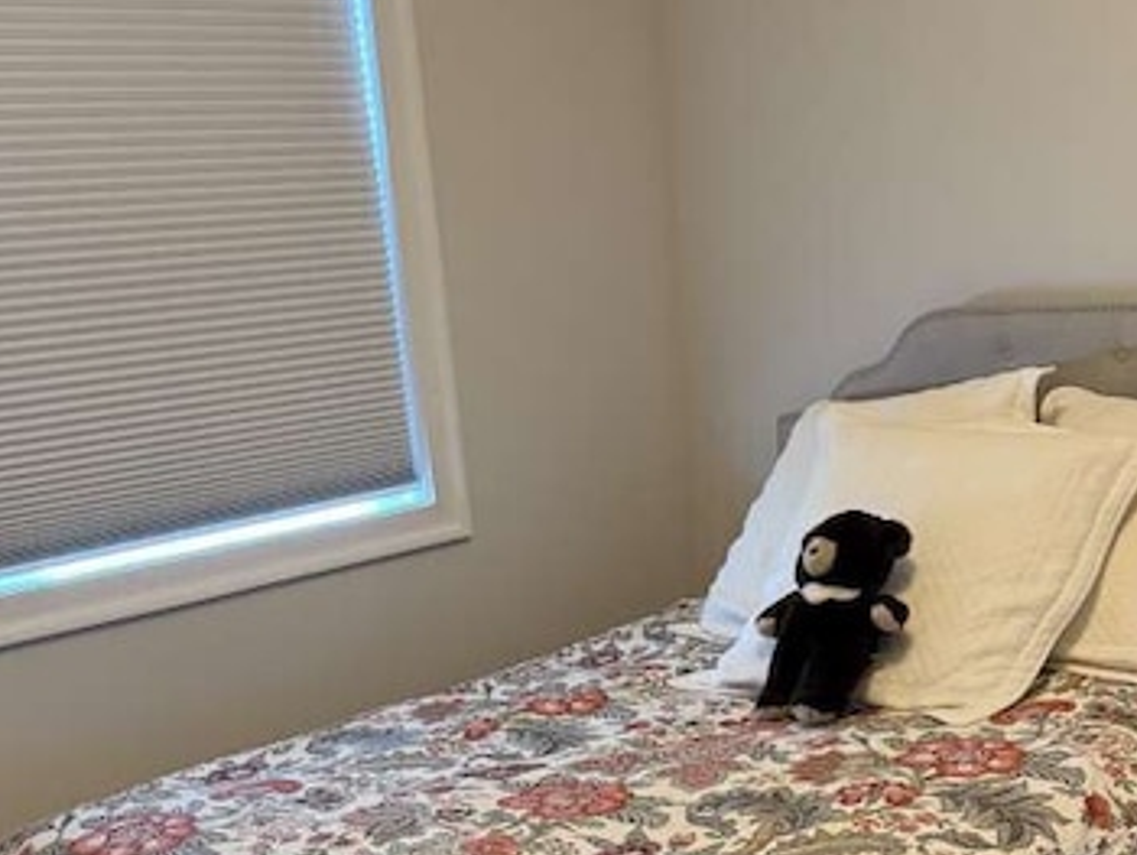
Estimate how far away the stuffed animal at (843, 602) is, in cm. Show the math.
Endpoints: (889, 518), (777, 713)
Actual span ≈ 34.8 cm
Span in the image = √((889 - 777)² + (713 - 518)²) = 225 px
Focal length ≈ 1970 px
Depth = focal length × actual span / span in the image = 1970 × 34.8 / 225 = 304.7 cm
